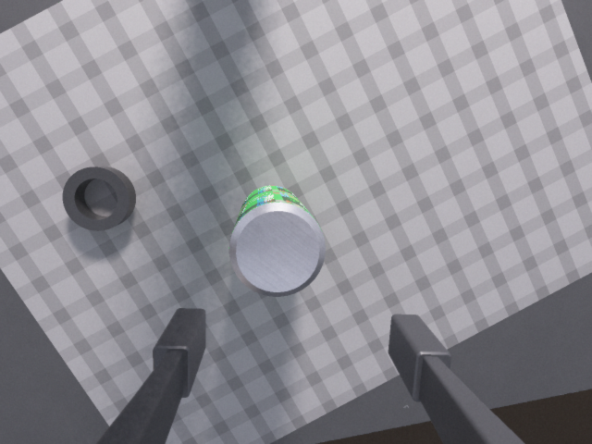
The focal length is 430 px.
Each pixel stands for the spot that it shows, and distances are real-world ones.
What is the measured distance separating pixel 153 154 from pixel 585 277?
1.318 feet

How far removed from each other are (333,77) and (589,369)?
36.7 cm

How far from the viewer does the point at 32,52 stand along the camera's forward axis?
12.87 inches

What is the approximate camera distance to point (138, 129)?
34.2 centimetres

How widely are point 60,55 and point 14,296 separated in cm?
19.9

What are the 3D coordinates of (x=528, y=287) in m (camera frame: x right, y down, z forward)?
(0.213, 0.060, 0.392)

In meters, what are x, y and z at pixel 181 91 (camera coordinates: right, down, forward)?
(-0.091, -0.104, 0.340)

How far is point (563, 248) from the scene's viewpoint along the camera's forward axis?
0.388 meters

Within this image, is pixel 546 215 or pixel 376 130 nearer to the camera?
pixel 376 130

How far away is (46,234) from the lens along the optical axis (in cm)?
34.9

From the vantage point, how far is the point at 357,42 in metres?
0.345

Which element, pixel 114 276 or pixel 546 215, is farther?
pixel 546 215

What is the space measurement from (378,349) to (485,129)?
0.215 m

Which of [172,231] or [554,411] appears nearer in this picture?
[172,231]

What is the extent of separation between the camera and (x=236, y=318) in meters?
0.373

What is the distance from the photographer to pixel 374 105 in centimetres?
35.4

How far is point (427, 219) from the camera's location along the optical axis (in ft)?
1.226
